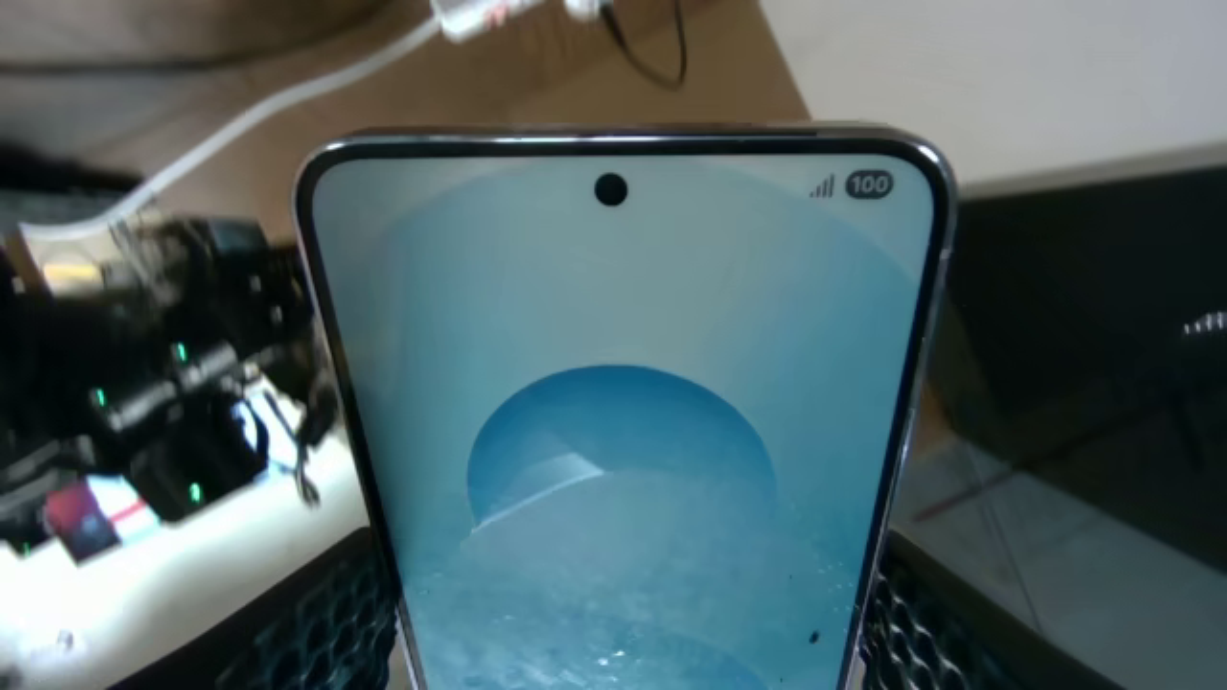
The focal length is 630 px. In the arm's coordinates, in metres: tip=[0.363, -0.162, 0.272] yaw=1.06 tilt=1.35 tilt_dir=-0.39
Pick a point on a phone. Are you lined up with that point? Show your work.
Phone: at (633, 482)
Where the gripper would land if lowered straight down: (612, 566)
Error right in the picture ≈ 0.011 m
Error up in the picture ≈ 0.011 m
Picture right, in the arm's axes = (cos(yaw), sin(yaw)) = (cos(1.06), sin(1.06)) = (0.489, 0.872)
Picture up, in the arm's axes = (-sin(yaw), cos(yaw)) = (-0.872, 0.489)
Move = error right × picture right + error up × picture up = 0.011 × (0.489, 0.872) + 0.011 × (-0.872, 0.489) = (-0.004, 0.015) m
New position = tip + move = (0.363, -0.162) + (-0.004, 0.015) = (0.359, -0.147) m
Length of the move = √((-0.004)² + 0.015²) = 0.016 m
Lined up (within 0.02 m)? 0.016 < 0.02, so yes
